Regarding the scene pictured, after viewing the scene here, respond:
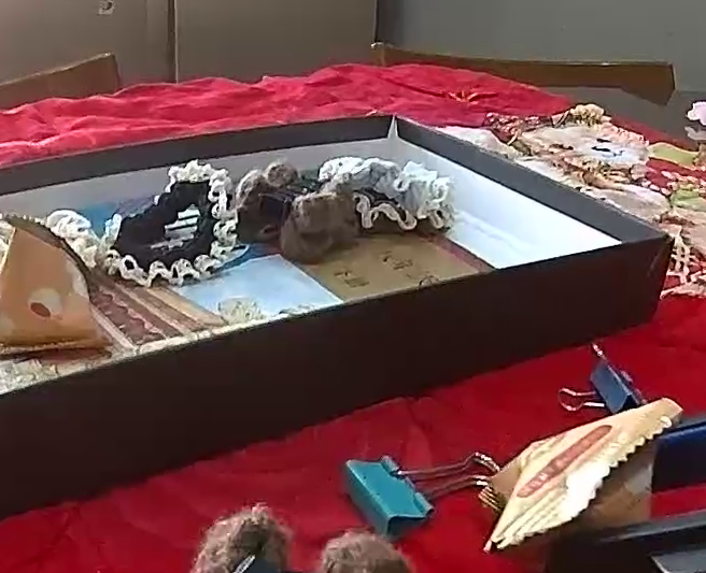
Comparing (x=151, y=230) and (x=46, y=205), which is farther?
(x=46, y=205)

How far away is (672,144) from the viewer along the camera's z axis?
642 mm

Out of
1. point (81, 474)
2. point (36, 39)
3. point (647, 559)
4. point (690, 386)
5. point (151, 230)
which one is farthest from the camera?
point (36, 39)

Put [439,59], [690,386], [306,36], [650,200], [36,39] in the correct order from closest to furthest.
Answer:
[690,386] → [650,200] → [439,59] → [36,39] → [306,36]

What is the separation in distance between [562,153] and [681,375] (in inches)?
12.39

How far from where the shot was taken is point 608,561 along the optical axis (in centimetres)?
16.9

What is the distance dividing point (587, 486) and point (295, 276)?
20.2 cm

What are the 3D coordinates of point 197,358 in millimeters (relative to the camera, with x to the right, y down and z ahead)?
(-44, 20, 226)

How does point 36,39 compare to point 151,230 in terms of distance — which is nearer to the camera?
point 151,230

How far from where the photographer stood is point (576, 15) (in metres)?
1.355

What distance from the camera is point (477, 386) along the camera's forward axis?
292mm

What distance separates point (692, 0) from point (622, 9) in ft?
0.490

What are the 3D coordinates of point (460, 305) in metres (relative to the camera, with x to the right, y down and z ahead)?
(0.037, 0.006, 0.277)

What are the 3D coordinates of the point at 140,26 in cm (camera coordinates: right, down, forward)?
(-39.5, -51.4, 145.7)

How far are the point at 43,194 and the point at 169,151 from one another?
0.239ft

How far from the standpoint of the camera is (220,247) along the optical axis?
34.9 cm

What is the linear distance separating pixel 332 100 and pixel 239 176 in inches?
10.14

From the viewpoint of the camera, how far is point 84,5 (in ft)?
4.539

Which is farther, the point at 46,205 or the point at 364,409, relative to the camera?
the point at 46,205

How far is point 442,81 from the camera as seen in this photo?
77.4cm

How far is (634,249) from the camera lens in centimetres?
32.3

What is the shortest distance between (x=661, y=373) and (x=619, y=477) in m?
0.148

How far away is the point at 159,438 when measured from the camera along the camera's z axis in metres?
0.229
